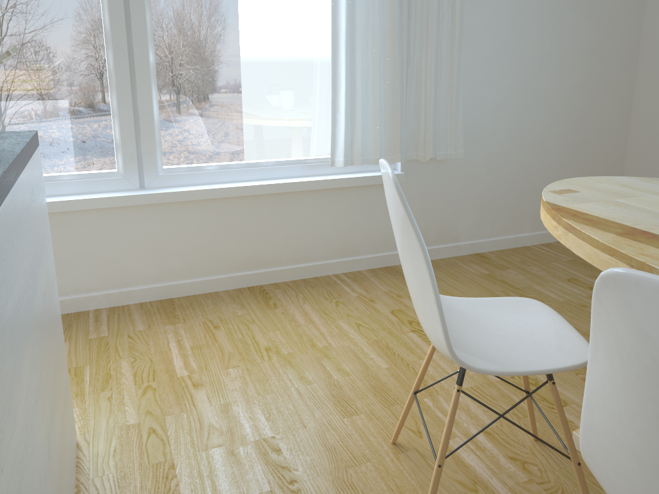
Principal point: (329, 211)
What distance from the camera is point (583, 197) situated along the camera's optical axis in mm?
1734

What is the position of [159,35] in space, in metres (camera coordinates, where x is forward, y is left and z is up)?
(2.62, 0.78, 0.81)

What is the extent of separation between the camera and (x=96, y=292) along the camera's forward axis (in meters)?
2.69

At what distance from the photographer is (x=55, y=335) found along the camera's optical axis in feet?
4.76

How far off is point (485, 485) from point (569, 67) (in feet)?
8.79

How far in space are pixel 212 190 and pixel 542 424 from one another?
173cm

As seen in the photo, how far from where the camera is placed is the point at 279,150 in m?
2.96

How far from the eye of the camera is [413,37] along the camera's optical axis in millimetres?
2900

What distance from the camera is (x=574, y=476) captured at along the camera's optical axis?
1.60 meters

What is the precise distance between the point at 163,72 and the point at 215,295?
1.11 metres

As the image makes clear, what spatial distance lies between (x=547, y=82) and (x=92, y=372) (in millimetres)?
2880

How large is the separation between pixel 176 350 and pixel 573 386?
1.51m

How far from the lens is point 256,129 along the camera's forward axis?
2.89m

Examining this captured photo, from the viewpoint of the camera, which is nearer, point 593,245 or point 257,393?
point 593,245

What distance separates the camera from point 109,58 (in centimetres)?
255

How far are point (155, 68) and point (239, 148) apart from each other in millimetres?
551

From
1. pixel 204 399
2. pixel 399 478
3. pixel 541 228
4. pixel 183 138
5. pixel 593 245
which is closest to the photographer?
pixel 593 245

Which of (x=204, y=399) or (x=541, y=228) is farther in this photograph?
(x=541, y=228)

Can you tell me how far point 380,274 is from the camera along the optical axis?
3.14m

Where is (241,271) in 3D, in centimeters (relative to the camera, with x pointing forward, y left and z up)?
(294, 45, -31)

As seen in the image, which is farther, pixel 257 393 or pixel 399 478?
pixel 257 393

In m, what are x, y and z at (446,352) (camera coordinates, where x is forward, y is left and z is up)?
(1.22, -0.25, -0.30)

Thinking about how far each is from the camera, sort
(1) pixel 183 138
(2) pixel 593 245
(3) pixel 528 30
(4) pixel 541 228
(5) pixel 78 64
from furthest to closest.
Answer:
(4) pixel 541 228
(3) pixel 528 30
(1) pixel 183 138
(5) pixel 78 64
(2) pixel 593 245
